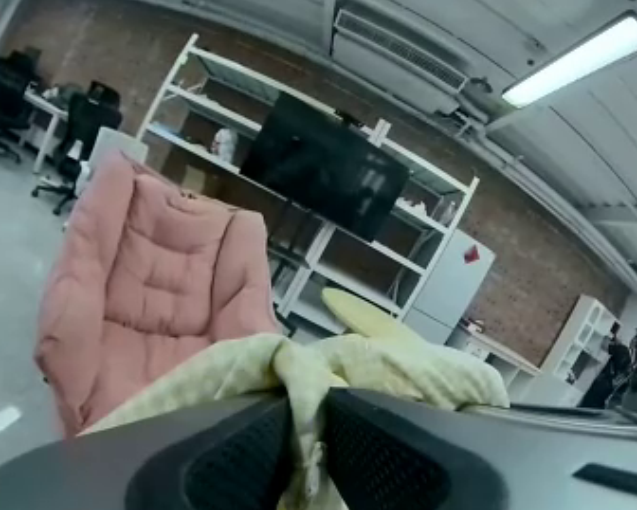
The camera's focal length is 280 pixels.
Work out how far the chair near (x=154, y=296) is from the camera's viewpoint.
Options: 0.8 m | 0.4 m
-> 0.8 m
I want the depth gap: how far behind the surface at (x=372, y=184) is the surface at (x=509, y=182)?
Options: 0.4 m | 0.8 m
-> 0.8 m
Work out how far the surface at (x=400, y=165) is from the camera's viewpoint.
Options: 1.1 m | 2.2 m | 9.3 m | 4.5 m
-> 2.2 m
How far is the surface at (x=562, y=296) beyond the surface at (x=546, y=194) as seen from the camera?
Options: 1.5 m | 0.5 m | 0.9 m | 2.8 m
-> 0.5 m
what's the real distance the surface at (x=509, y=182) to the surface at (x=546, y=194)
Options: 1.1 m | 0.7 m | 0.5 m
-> 0.5 m
